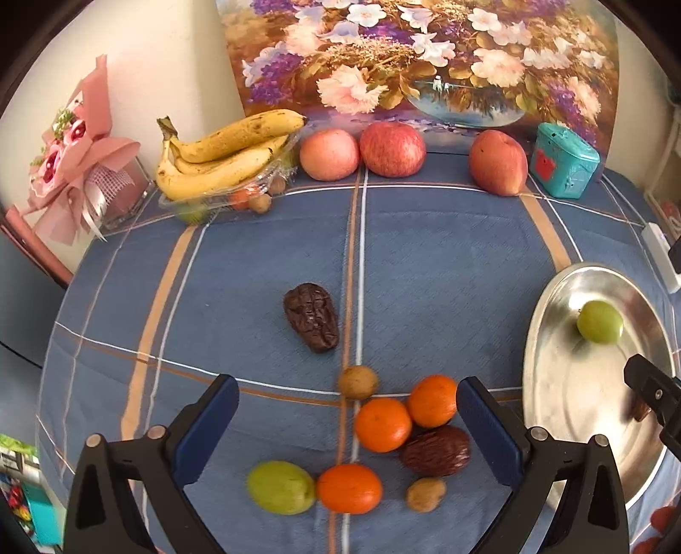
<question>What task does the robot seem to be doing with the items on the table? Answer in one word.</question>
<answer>Sorting</answer>
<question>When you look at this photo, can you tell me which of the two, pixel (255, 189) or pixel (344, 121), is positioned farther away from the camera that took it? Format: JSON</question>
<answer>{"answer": "pixel (344, 121)"}</answer>
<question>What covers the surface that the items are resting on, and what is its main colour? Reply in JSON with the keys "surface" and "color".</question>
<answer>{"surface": "tablecloth", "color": "blue"}</answer>
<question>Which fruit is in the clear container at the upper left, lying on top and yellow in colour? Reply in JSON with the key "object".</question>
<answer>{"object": "bananas"}</answer>
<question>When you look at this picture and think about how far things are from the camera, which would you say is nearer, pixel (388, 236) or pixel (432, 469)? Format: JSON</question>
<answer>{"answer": "pixel (432, 469)"}</answer>
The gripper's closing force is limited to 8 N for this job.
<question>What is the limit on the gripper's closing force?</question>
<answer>The gripper's closing force is limited to 8 N.</answer>
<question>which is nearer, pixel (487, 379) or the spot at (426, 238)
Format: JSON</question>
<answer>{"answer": "pixel (487, 379)"}</answer>
